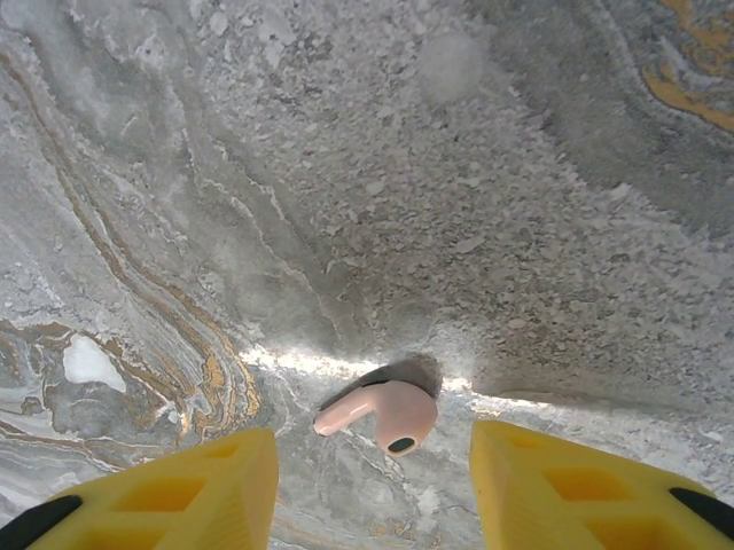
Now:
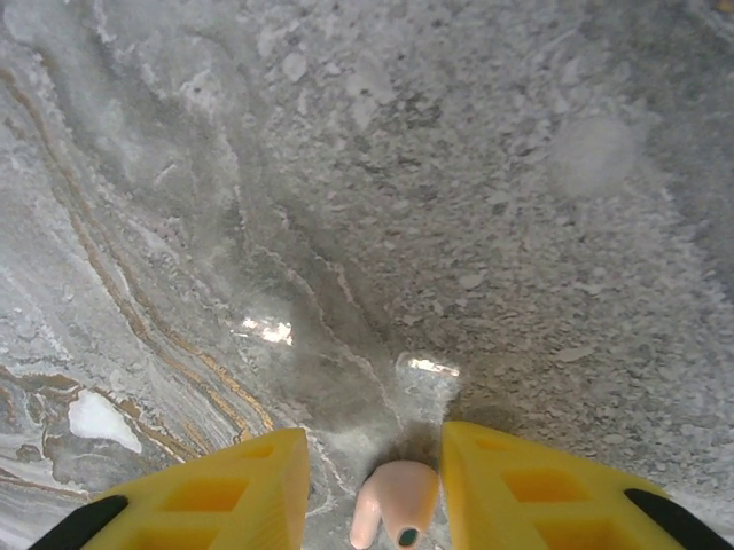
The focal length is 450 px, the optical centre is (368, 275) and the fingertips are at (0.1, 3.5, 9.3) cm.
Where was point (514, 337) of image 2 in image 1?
[418, 235]
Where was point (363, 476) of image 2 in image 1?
[313, 390]
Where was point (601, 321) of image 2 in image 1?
[485, 211]
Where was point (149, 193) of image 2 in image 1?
[117, 143]
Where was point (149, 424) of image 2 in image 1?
[131, 361]
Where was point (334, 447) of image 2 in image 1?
[285, 363]
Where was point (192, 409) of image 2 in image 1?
[165, 341]
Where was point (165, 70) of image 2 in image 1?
[123, 38]
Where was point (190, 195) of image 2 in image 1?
[149, 141]
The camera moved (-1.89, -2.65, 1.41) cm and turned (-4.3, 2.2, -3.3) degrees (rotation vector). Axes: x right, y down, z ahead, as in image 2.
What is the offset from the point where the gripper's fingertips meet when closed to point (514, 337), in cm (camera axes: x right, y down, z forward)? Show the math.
Same point in image 1: (418, 235)
Lens distortion: small
Corrected for the turn = (418, 235) rotated by (4.3, -2.2, 3.3) degrees = (404, 203)
Parallax in y = 203 − 337 = -134 px
Pixels from centre = 203 − 275 = -72 px
Depth = (focal length × move down − pixels from centre × move ahead) / parallax = (450 × (-2.65) − (-72) × 1.41) / (-134) = (-1192.5 − (-101.52)) / (-134) = -1090.98 / (-134) = 8.1 cm
Right of the camera = (x − centre x) × depth / focal length = (514 − 368) × 8.1 / 450 = 2.6 cm
Down from the camera = (y − centre y) × depth / focal length = (337 − 275) × 8.1 / 450 = 1.1 cm
From the fingertips = (right, down, depth) − fingertips = (2.6, 1.1, 8.1) − (0.1, 3.5, 9.3) = (2.5, -2.4, -1.2) cm
Between the fingers? no
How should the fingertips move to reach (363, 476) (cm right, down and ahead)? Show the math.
Same point in image 1: (313, 390)
Lens distortion: small
Corrected for the turn = (313, 390) rotated by (4.3, -2.2, 3.3) degrees = (291, 351)
Parallax in y = 351 − 476 = -125 px
Pixels from centre = 351 − 275 = 76 px
Depth = (focal length × move down − pixels from centre × move ahead) / parallax = (450 × (-2.65) − 76 × 1.41) / (-125) = (-1192.5 − 107.16) / (-125) = -1299.66 / (-125) = 10.4 cm
Right of the camera = (x − centre x) × depth / focal length = (363 − 368) × 10.4 / 450 = -0.1 cm
Down from the camera = (y − centre y) × depth / focal length = (476 − 275) × 10.4 / 450 = 4.6 cm
From the fingertips = (right, down, depth) − fingertips = (-0.1, 4.6, 10.4) − (0.1, 3.5, 9.3) = (-0.2, 1.1, 1.1) cm
Between the fingers? maybe
